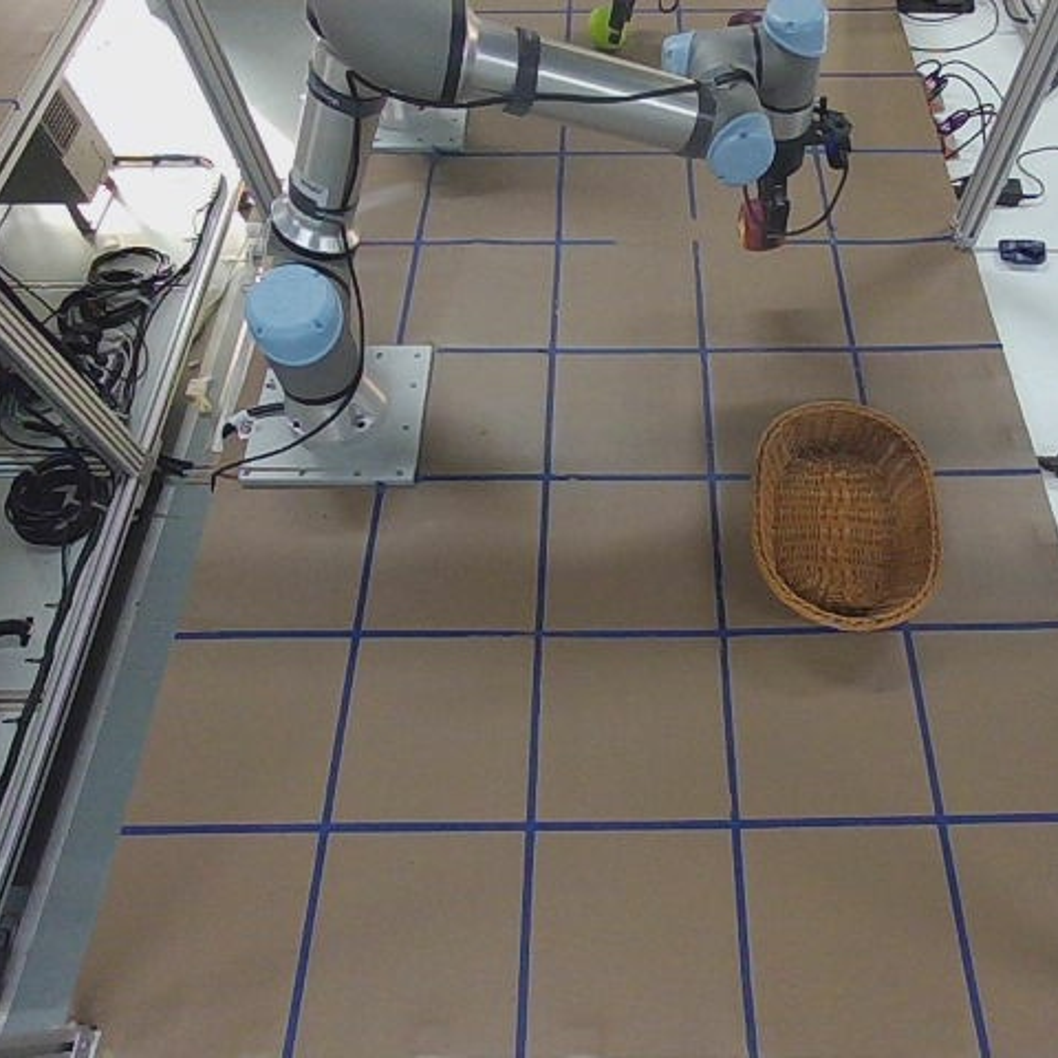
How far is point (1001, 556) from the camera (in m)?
1.114
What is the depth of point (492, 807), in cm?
95.5
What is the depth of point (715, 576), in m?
1.103
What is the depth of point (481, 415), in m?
1.239
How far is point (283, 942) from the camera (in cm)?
88.9
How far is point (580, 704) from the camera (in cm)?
101.7
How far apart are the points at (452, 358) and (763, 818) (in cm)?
82.3
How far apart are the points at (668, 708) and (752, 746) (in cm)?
11.1
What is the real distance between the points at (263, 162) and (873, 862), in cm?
132.0
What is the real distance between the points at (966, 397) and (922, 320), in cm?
16.3
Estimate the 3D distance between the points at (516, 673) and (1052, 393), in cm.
98.9
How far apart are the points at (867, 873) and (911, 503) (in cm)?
47.4
